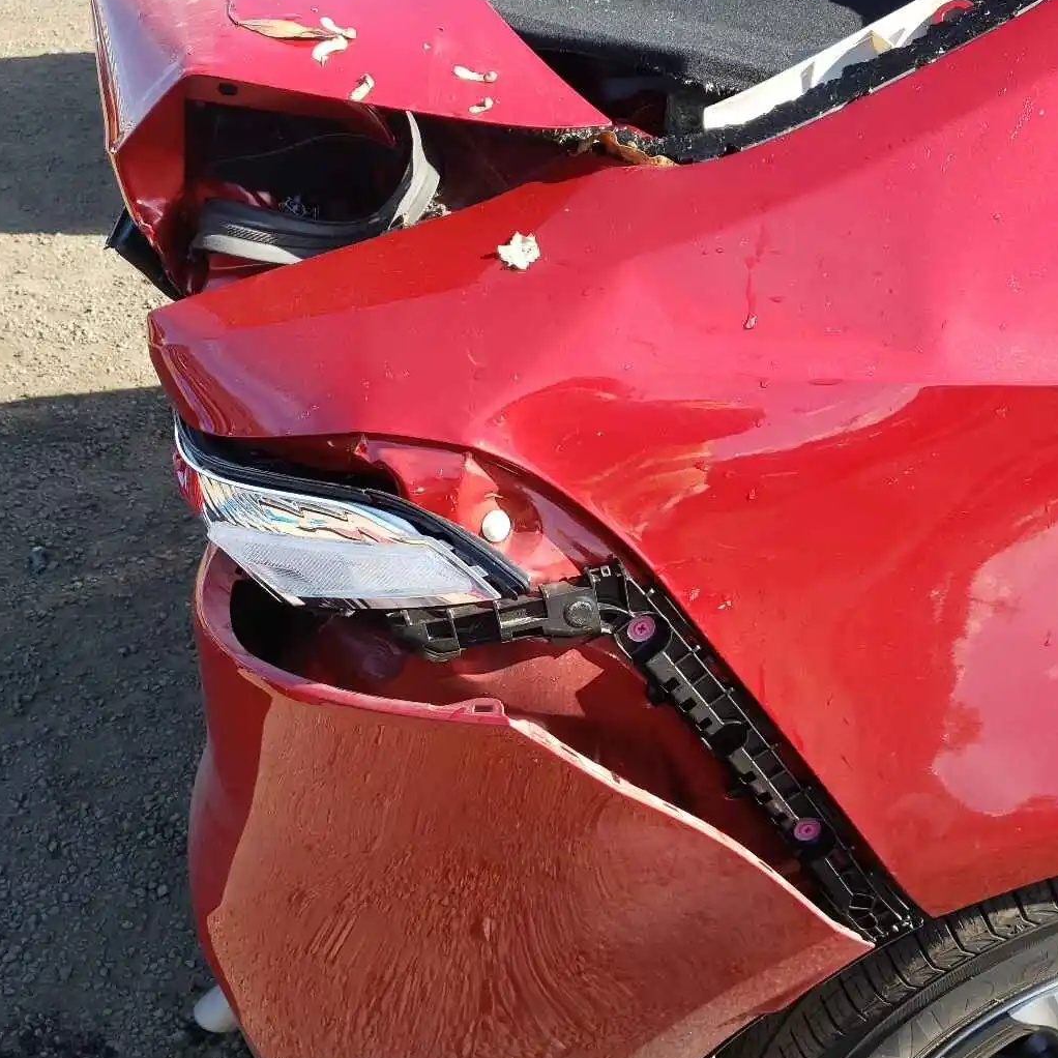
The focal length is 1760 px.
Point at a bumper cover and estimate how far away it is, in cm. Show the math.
Position in the image: (465, 915)
Opposite edges: (197, 796), (733, 1029)
Size in the image = sqrt((733 - 197)^2 + (1029 - 796)^2) = 584 px
Real size: about 53.5 cm
Depth = focal length * real size / size in the image = 1760 * 53.5 / 584 = 161.2 cm
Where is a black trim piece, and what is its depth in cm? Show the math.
Position in the image: (705, 713)
Opposite edges: (412, 609), (923, 916)
Size in the image = sqrt((923 - 412)^2 + (916 - 609)^2) = 596 px
Real size: about 50.0 cm
Depth = focal length * real size / size in the image = 1760 * 50.0 / 596 = 147.7 cm
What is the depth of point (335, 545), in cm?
144.5
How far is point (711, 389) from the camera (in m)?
1.422
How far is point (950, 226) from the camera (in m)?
1.426
